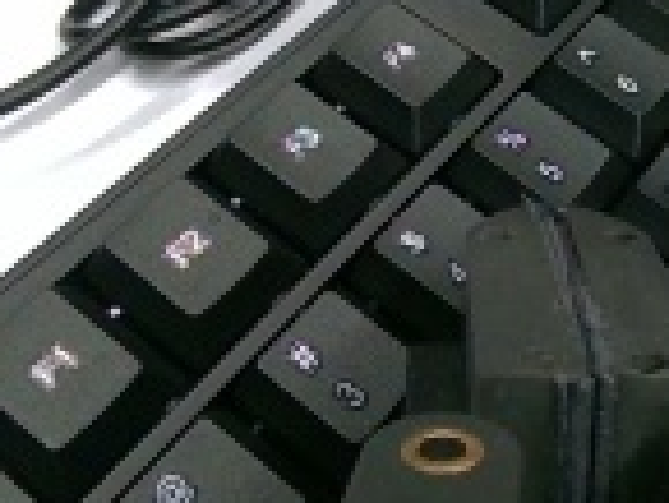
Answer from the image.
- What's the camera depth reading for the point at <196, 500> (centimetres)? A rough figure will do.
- Roughly 10 cm.
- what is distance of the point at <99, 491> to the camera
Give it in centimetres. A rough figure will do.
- Close to 10 cm.
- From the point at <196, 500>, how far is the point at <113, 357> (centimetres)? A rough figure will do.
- 2 cm or so.
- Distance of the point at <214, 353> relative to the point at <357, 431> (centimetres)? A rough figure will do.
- Roughly 2 cm.
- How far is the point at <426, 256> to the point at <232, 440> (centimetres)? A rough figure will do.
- 3 cm
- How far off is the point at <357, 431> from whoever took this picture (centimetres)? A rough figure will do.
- The point at <357, 431> sits about 10 cm away.
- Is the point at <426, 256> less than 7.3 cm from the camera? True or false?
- False.
